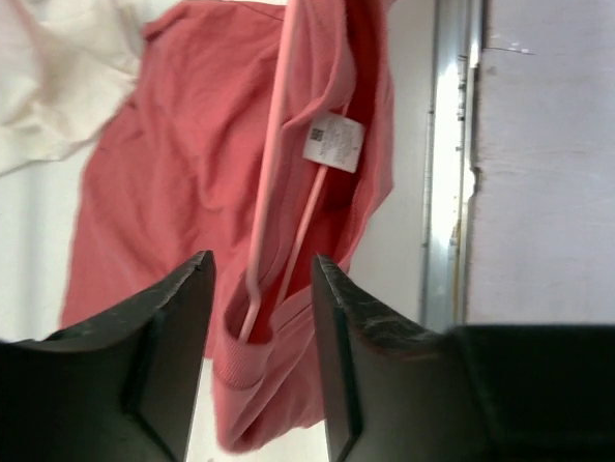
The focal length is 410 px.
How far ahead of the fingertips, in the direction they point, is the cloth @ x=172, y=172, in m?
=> Estimated 0.226 m.
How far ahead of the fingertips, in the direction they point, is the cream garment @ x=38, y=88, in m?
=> Estimated 0.310 m.
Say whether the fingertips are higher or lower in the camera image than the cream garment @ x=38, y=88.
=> In the camera image, the fingertips appear lower than the cream garment @ x=38, y=88.
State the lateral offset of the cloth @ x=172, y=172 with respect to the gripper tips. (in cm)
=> Something like 10.6 cm to the left.
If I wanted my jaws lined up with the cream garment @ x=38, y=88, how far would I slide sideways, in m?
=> 0.260 m to the left or so.
